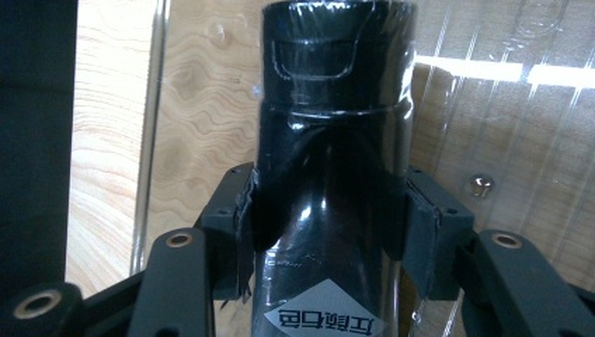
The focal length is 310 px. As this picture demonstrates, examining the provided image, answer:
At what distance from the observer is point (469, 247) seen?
0.072 metres

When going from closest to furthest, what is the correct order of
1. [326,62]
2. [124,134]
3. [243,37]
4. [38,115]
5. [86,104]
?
1. [326,62]
2. [243,37]
3. [124,134]
4. [86,104]
5. [38,115]

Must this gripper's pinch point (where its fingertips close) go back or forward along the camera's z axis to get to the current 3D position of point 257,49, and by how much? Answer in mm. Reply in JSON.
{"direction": "forward", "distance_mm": 37}

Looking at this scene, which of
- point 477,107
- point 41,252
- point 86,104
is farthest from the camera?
point 41,252

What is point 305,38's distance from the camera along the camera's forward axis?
66 mm

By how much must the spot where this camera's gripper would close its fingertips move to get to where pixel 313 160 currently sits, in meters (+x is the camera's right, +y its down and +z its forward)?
(-0.005, -0.008, -0.040)

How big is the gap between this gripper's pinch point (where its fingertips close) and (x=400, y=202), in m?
0.035

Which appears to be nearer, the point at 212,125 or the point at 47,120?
the point at 212,125

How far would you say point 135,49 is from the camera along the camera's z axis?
8.06 inches

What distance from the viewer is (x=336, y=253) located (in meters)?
0.076

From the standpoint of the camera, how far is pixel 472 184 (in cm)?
10.5

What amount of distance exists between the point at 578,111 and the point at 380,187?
67 millimetres

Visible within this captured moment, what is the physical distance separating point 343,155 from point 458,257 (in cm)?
3.6

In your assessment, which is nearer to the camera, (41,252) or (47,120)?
(47,120)

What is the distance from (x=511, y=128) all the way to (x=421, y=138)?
0.090 feet

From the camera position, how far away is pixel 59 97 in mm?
854

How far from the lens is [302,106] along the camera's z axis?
7.0 centimetres

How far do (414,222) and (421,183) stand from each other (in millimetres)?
20

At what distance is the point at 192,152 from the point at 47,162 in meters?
0.940

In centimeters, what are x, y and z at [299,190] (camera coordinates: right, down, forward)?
(0.1, 0.5, 7.5)

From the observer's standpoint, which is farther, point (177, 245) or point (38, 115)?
point (38, 115)

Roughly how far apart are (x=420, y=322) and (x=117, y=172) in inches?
8.82

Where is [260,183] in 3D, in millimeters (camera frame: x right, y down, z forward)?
(-10, 4, 83)

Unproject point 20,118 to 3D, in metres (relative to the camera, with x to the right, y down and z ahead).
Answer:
(-0.731, -0.131, 0.801)

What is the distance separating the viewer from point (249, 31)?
0.151m

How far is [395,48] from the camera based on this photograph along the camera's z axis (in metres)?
0.069

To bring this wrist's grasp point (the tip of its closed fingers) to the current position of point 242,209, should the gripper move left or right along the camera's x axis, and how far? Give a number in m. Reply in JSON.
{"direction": "left", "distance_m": 0.022}
